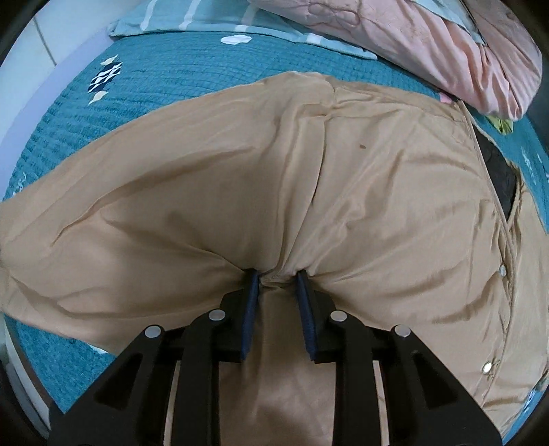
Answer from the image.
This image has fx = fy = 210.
Prompt: the depth at the surface at column 287, row 124? Measure in cm. Roughly is fine. Tell me briefly.
Response: Around 12 cm.

Prompt: Give me the depth of the surface at column 287, row 285. Measure in cm. Roughly is fine. Tell me briefly.
Response: About 11 cm from the camera.

Prompt: How far from the camera would you say the surface at column 254, row 104 is? Measure in cm. Roughly is fine. Tell me briefly.
Response: Roughly 13 cm from the viewpoint.

Prompt: Please give distance of the surface at column 287, row 285 from the surface at column 182, row 102. Measure in cm. Roughly is fine. Tell me briefly.
Response: Just about 16 cm.

Prompt: depth from camera for the surface at column 368, row 207
Measure in cm. Roughly is fine. Tell me briefly.
Response: I'd estimate 11 cm.

Prompt: Is the surface at column 241, row 156 less than 20 cm away from where the picture was taken? Reply YES or NO.
Response: YES

Prompt: Say which is nearer to the lens: the surface at column 360, row 312 or the surface at column 182, row 102. Tell me briefly.
Response: The surface at column 360, row 312 is closest.

